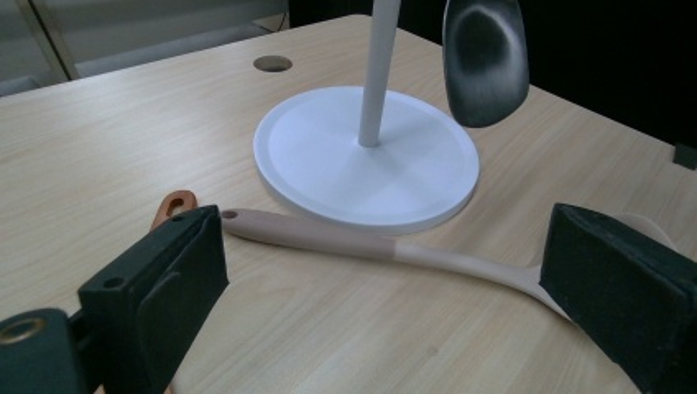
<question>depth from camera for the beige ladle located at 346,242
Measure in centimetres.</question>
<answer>24.5cm</answer>
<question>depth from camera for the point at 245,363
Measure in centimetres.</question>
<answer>19.7cm</answer>
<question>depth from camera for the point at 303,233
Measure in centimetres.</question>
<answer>24.7cm</answer>
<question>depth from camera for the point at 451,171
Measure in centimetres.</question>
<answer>31.6cm</answer>
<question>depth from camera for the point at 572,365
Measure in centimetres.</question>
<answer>21.2cm</answer>
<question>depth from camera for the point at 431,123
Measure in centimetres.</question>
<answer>36.6cm</answer>
